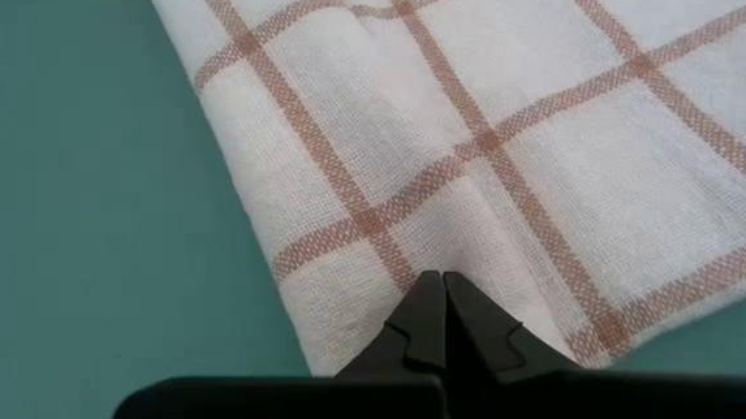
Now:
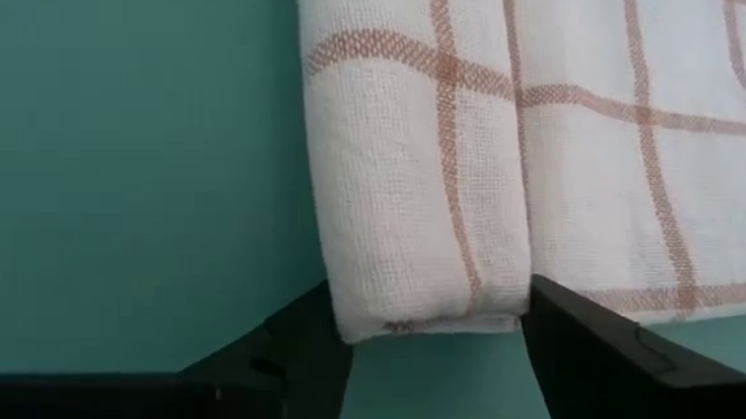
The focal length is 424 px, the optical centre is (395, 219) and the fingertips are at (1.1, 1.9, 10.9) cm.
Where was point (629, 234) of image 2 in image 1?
[693, 193]
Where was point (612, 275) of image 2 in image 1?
[695, 249]
